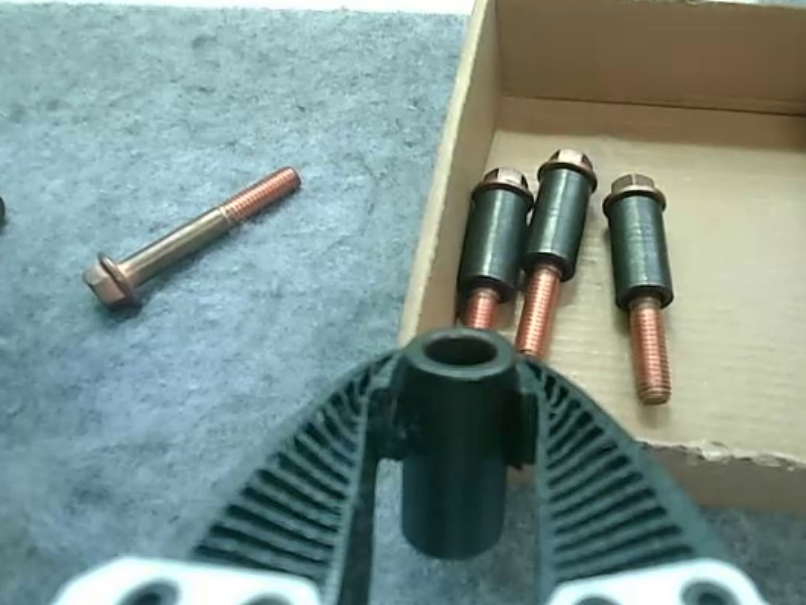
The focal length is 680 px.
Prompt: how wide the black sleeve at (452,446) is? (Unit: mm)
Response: Approx. 23 mm.

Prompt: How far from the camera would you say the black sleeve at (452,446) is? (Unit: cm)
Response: Approx. 11.5 cm.

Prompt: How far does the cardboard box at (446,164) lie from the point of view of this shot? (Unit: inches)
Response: Approx. 7.4 in.

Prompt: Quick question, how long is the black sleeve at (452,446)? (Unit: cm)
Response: Approx. 4.0 cm.

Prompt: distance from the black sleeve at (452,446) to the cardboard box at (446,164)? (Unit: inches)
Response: Approx. 3.6 in.

